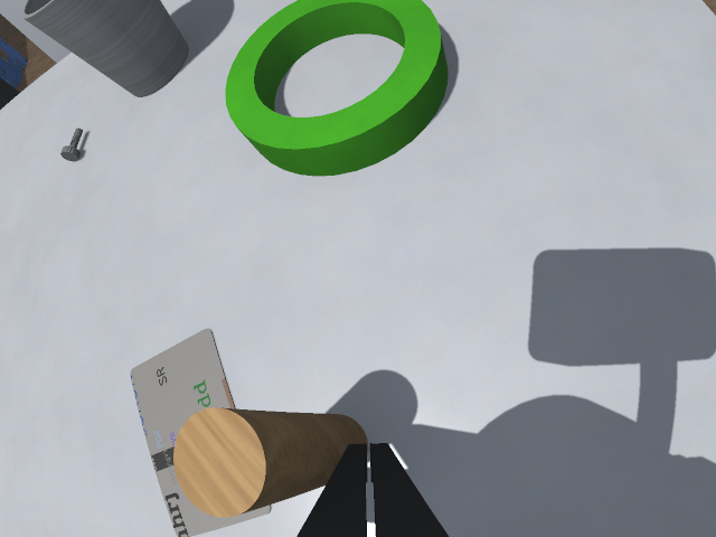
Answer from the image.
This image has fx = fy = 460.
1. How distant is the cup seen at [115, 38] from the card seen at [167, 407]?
0.205 meters.
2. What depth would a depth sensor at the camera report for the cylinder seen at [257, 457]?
0.092 meters.
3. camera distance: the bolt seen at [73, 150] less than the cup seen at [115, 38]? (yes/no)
No.
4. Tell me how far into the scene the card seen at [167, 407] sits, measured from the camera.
0.193 meters.
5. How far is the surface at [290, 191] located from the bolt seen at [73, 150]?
0.180 meters.
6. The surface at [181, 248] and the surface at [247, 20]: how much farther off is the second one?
0.046 meters.
